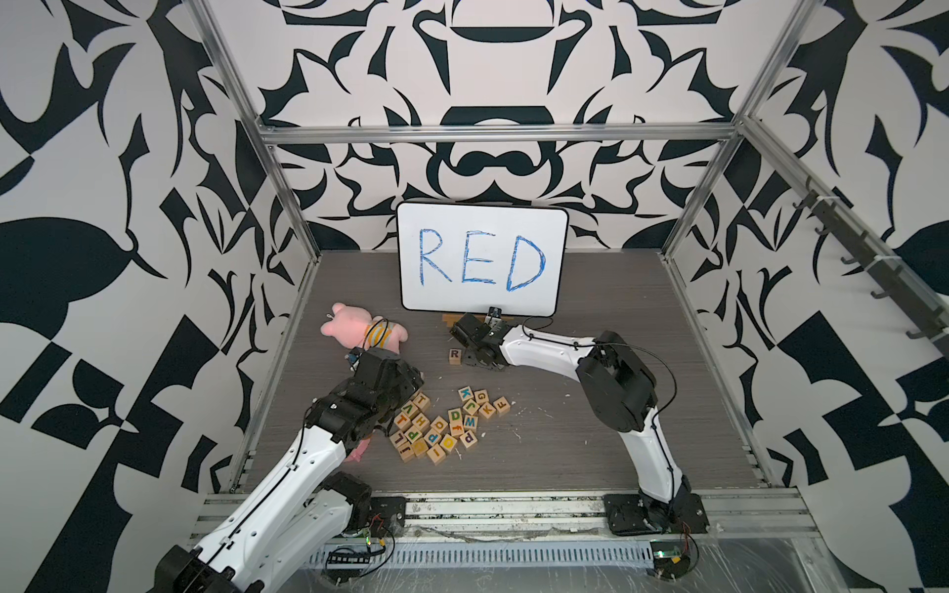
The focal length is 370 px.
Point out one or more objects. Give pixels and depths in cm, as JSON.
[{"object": "wooden block letter F", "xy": [501, 404], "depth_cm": 87.8}, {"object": "wooden block brown K", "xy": [487, 409], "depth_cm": 87.2}, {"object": "wooden block letter D", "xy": [455, 416], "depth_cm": 86.2}, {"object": "wooden block purple P", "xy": [468, 439], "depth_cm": 83.0}, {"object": "wooden block letter J", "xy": [470, 407], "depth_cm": 87.7}, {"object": "aluminium base rail", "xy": [580, 519], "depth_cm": 76.4}]
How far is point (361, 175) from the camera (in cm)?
105.4
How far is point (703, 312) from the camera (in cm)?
110.3
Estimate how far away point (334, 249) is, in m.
1.260
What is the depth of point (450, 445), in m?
0.821
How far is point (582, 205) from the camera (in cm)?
114.6
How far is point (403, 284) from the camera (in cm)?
99.1
